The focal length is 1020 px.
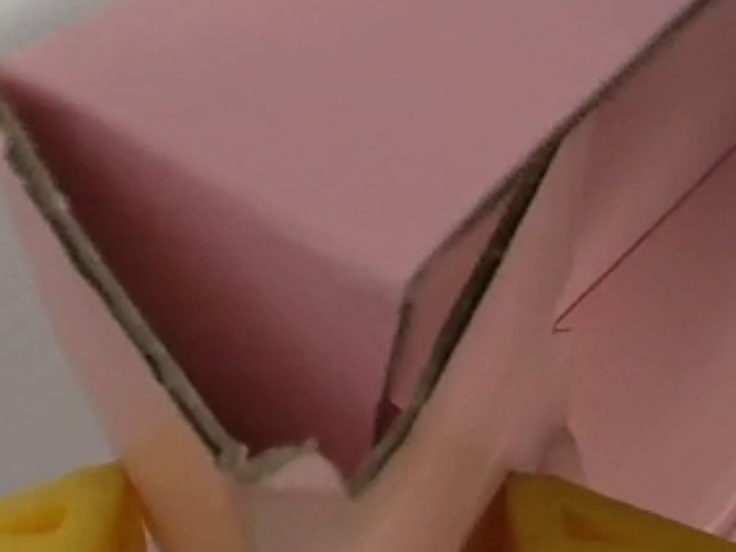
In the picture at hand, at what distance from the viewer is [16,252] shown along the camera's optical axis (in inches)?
6.12

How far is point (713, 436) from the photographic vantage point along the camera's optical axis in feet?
0.55

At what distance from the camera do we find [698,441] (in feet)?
0.54

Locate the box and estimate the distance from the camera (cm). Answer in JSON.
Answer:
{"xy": [517, 19], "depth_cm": 6.5}

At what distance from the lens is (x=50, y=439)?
145 millimetres

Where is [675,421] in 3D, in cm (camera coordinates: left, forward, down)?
(-4.8, 16.7, 2.2)

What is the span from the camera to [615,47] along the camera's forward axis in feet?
0.20

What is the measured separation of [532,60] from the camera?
0.06 m

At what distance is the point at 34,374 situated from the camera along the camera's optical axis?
0.15 meters

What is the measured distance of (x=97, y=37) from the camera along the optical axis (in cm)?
6.6
